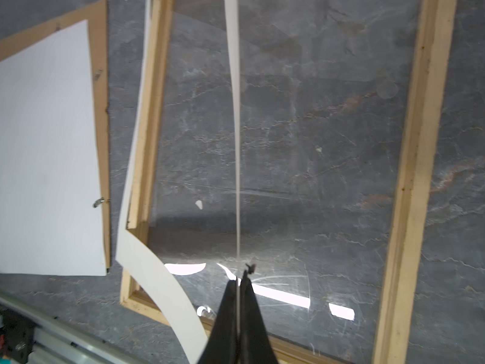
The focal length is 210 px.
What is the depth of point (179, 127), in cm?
28.6
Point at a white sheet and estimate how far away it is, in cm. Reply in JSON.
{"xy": [43, 168], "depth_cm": 36.7}
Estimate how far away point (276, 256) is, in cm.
24.3
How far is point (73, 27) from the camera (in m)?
0.353
